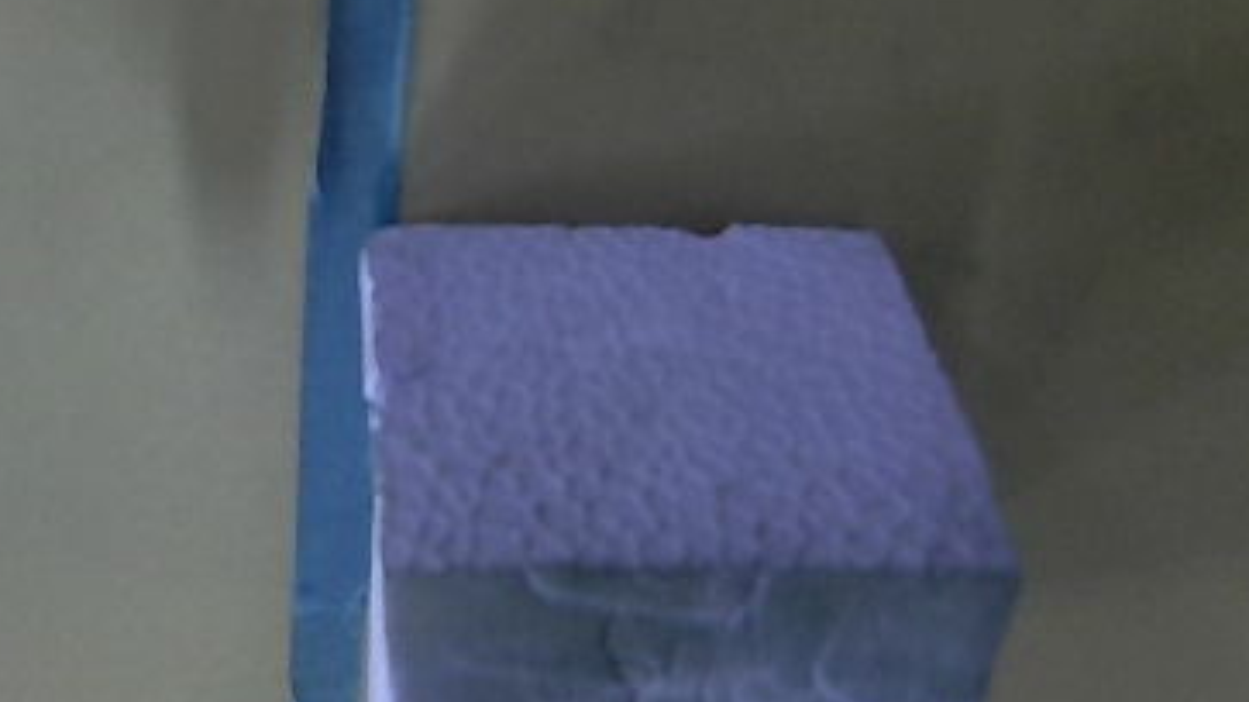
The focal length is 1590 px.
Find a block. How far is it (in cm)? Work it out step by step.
Position in the image: (696, 572)
Opposite edges: (374, 624), (1007, 621)
Size in pixels = √((1007 − 374)² + (624 − 621)²) = 633 px
True size ≈ 5.5 cm
Distance from the camera = focal length × true size / size in pixels = 1590 × 5.5 / 633 = 13.8 cm
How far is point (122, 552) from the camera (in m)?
0.213
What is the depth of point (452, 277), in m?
0.174
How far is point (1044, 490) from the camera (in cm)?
20.4
